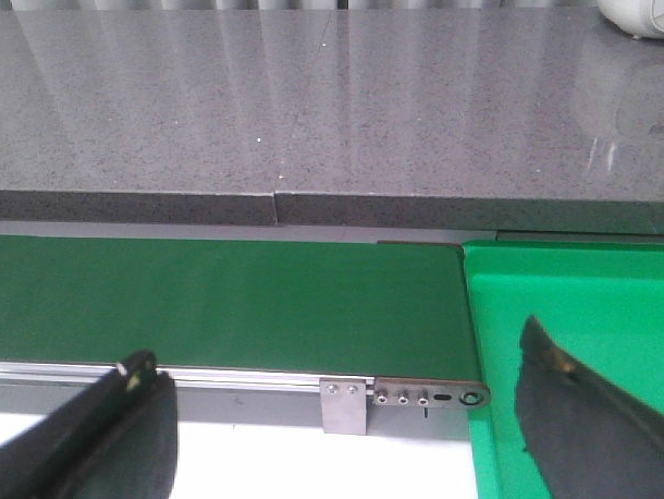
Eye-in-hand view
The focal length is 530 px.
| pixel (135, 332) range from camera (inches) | 16.7 |
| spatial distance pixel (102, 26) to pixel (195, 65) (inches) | 11.7 |
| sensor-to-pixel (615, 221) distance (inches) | 20.2 |
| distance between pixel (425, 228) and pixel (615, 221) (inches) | 7.0 |
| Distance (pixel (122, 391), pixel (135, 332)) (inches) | 13.9 |
